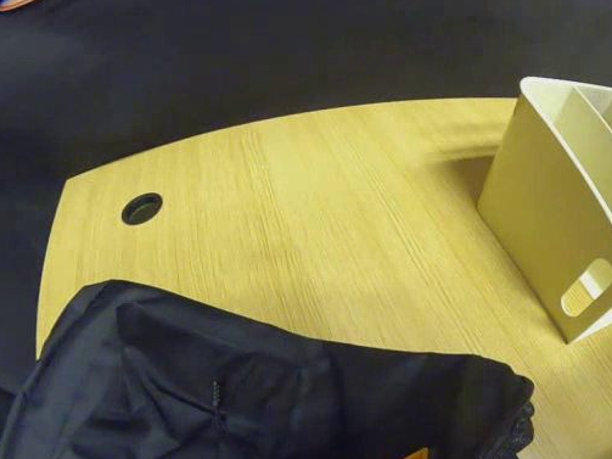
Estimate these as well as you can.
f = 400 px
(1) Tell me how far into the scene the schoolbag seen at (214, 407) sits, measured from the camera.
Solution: 28.5 cm.
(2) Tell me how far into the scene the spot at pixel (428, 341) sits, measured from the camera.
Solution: 33.1 cm.
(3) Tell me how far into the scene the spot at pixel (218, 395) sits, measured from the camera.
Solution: 29.1 cm.
